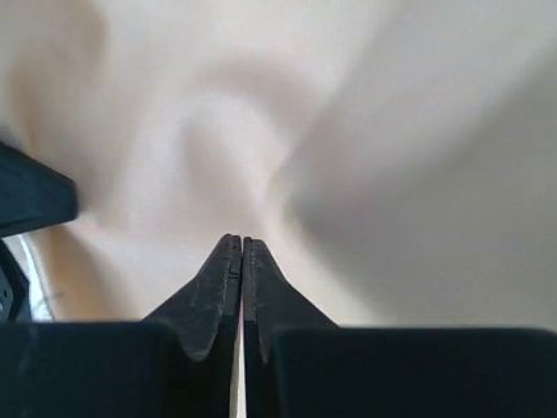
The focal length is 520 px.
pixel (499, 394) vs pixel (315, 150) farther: pixel (315, 150)
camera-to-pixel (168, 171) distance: 0.18 m
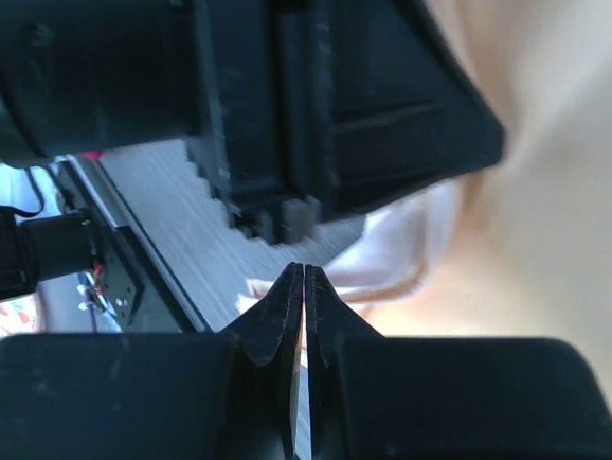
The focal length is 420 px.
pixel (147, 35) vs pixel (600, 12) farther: pixel (600, 12)
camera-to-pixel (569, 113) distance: 0.13 m
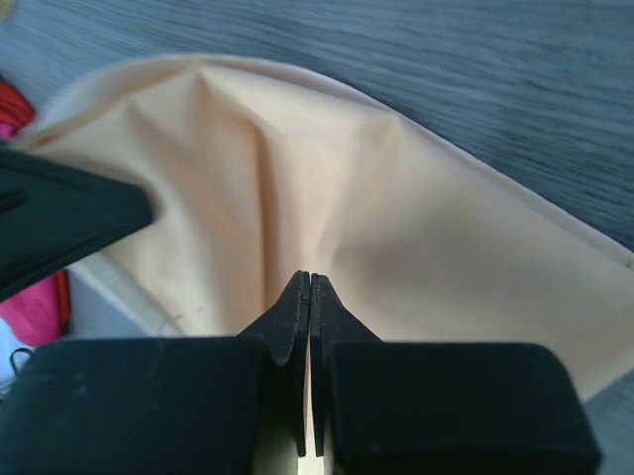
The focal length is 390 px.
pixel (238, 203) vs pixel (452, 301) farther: pixel (238, 203)
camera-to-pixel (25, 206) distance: 0.11 m
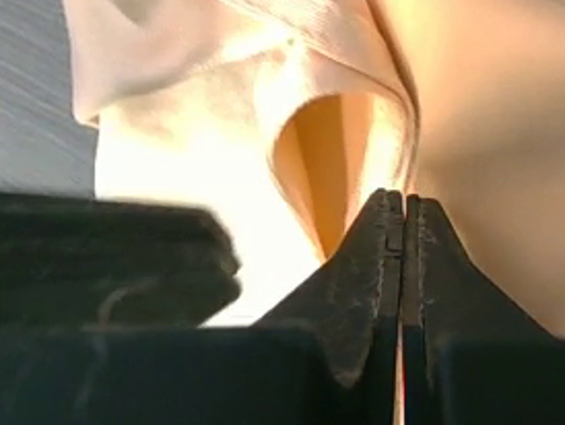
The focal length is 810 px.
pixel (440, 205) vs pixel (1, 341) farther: pixel (440, 205)
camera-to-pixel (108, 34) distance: 0.18 m
